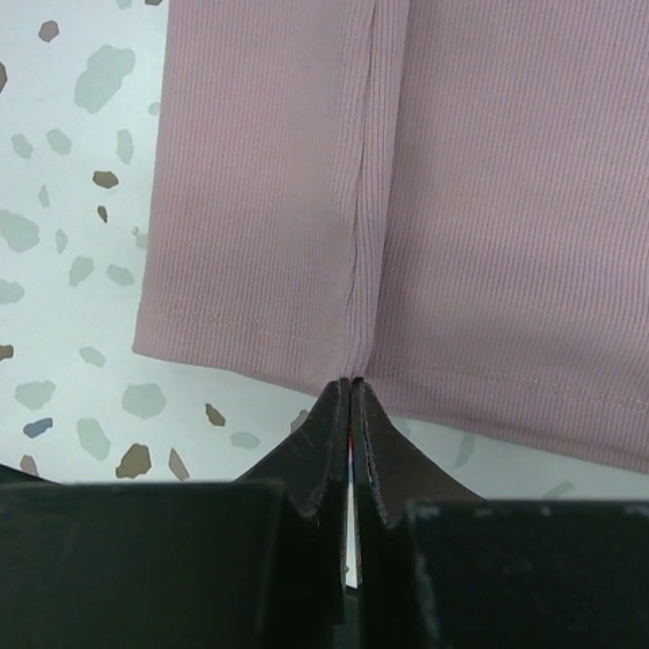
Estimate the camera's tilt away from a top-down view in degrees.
19 deg.

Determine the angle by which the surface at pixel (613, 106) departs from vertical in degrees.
90 deg.

